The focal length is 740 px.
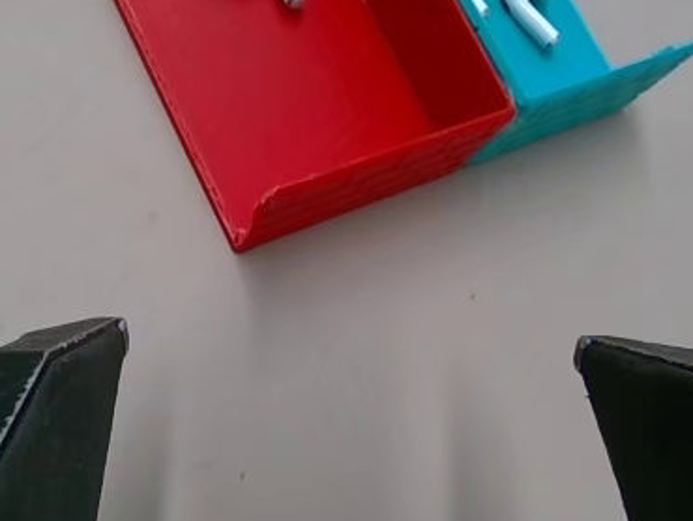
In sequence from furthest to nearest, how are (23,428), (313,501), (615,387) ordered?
(313,501), (615,387), (23,428)

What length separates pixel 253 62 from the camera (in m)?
0.203

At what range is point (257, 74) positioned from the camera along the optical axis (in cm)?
20.2

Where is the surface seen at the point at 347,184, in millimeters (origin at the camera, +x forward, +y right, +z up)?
(177, 0, 18)

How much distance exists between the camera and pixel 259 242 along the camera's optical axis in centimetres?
18.5

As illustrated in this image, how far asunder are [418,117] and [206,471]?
11.6cm

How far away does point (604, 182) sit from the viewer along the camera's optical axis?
0.771 ft

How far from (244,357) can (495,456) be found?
6.9 centimetres

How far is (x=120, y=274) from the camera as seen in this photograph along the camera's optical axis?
17.1cm

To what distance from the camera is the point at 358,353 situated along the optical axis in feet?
0.606

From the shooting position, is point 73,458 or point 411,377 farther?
point 411,377

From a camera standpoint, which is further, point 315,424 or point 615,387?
point 315,424

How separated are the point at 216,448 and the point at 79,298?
0.046m

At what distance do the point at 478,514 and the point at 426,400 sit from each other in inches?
1.21

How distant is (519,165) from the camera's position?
22.7 cm

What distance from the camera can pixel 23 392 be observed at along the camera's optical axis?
6.8cm

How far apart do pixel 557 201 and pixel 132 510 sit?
0.489 ft

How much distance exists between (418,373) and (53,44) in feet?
0.411

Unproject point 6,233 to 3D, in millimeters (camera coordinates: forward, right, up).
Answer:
(165, -78, 6)

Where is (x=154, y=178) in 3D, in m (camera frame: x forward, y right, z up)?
(0.183, -0.048, 0.020)

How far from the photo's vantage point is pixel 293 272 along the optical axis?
0.187 metres

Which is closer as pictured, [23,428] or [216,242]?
[23,428]

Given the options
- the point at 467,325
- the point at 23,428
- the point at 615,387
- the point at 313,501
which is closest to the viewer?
the point at 23,428
